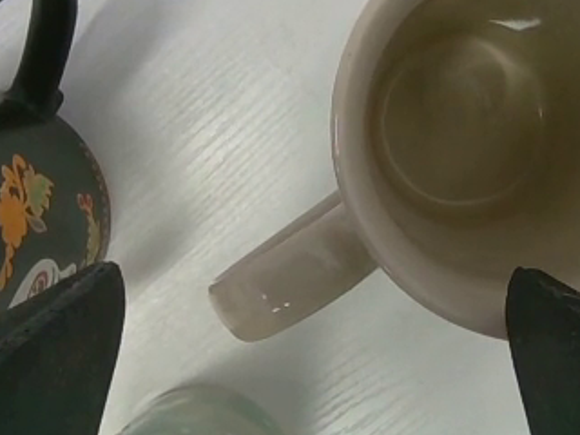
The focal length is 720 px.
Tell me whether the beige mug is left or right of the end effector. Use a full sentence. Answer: With respect to the fingers, the beige mug is located on the right.
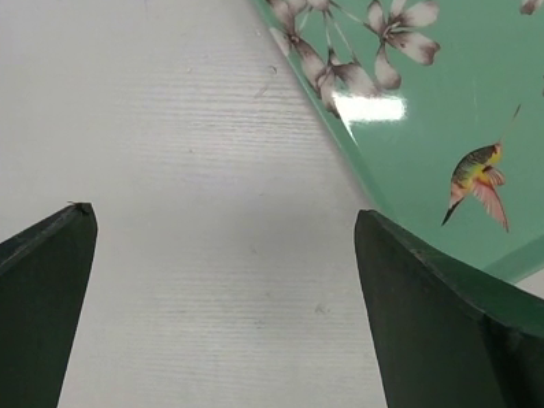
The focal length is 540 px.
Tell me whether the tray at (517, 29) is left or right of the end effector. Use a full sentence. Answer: With respect to the fingers, the tray at (517, 29) is located on the right.
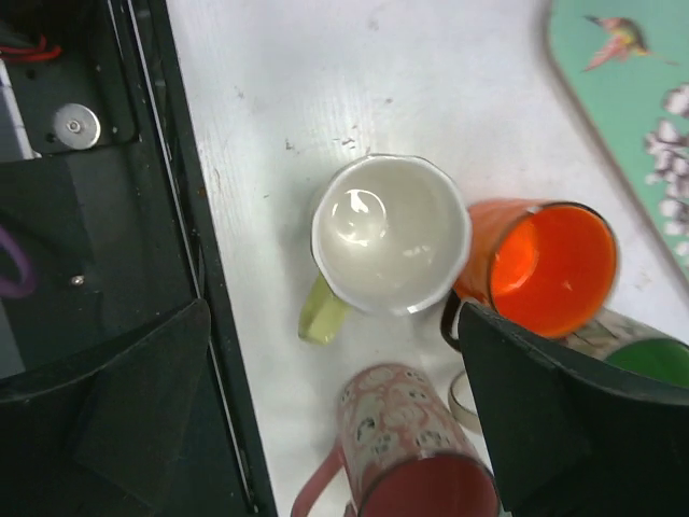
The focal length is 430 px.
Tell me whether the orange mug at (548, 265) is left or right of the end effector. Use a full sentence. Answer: With respect to the fingers, the orange mug at (548, 265) is located on the right.
